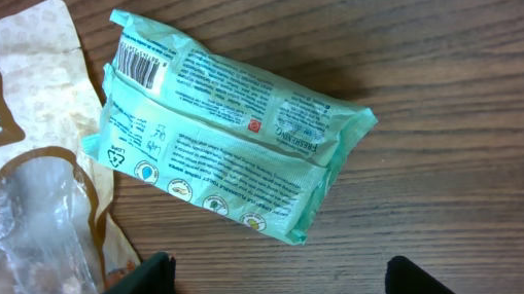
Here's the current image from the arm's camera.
Input: What's the sideways correction so the jaws line up with the packet at <216, 131>?
Output: left: 3.3 centimetres
Input: How far are the tips of the gripper jaws from the barcode label at <141, 65>?
Output: 10.7 centimetres
Input: In the approach direction, what's the distance between the fingertips and the packet at <216, 131>?
Output: 6.8 centimetres
Input: How much higher or lower than the tool line is the packet at <216, 131>, as seen by the wrist camera?
Output: up: 1.6 centimetres
